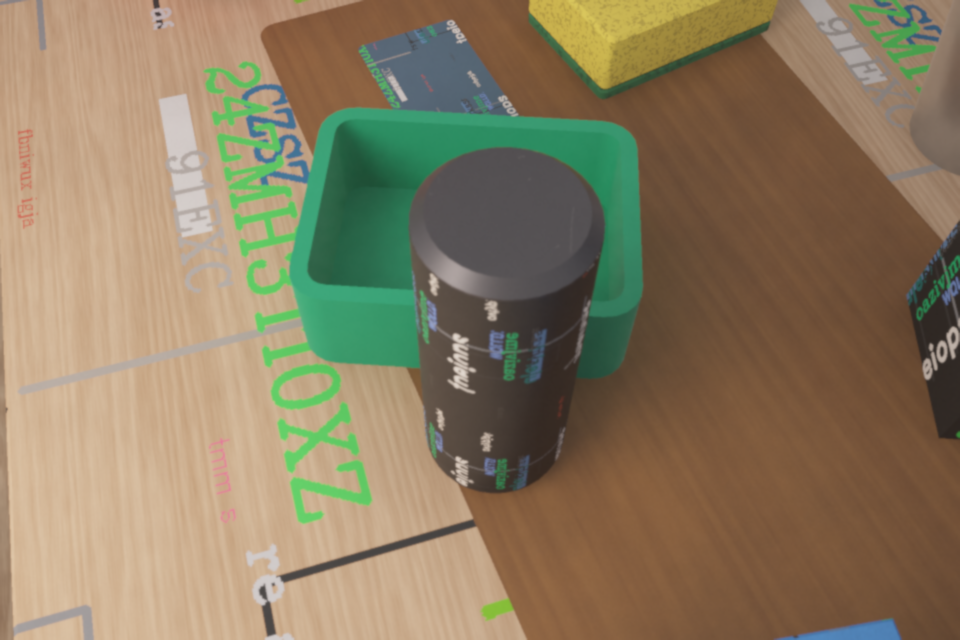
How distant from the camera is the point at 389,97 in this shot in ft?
1.497

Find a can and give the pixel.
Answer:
(501,309)

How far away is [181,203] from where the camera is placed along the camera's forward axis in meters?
0.419

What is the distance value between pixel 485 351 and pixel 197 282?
0.187 meters

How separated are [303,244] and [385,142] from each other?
0.236ft

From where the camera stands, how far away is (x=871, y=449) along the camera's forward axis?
356mm

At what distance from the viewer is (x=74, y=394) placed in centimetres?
36.5

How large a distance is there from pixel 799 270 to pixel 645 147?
9.4 cm

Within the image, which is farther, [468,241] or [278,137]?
[278,137]

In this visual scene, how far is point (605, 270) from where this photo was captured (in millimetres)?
397

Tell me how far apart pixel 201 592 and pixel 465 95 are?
10.35 inches

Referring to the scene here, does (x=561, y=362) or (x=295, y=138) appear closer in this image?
(x=561, y=362)

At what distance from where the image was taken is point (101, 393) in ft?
1.199

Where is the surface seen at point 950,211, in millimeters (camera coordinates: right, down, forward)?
(216, -50, 423)

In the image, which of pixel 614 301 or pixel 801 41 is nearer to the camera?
pixel 614 301

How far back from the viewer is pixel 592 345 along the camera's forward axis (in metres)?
0.350

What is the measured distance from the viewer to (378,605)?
0.321 metres

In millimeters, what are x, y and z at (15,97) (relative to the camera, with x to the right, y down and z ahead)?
(-229, -110, 455)
